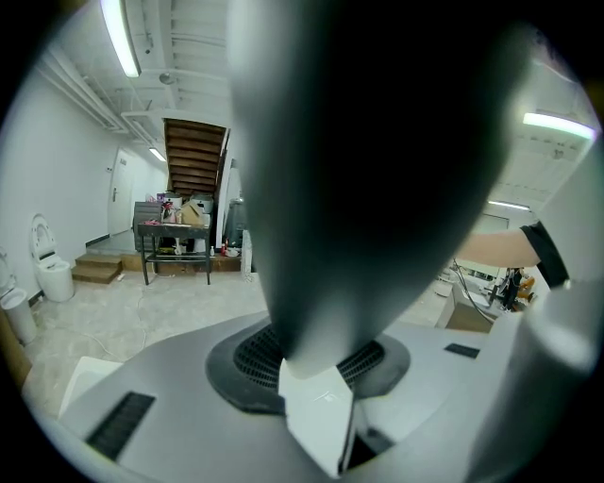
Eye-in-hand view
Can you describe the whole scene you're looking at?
I see a white-walled indoor space through a wide, round fisheye view, with a large blurry dark shape blocking the middle. A grey surface with black vents is below, and a dark table piled with items stands beyond it near some stairs. White toilets are on the left, and part of a person's arm shows on the right.
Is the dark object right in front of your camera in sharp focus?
No, it's blurry.
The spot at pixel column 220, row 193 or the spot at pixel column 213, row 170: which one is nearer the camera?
I'd say the spot at pixel column 220, row 193.
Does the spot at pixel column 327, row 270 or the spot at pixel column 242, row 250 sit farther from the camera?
Farther: the spot at pixel column 242, row 250
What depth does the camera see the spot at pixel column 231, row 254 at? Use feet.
Its depth is about 8 feet.
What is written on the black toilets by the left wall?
The toilets are white, not black.
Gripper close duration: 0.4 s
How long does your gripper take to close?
My gripper takes 0.4 seconds to close.
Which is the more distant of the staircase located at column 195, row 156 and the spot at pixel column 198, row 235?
That's the staircase located at column 195, row 156.
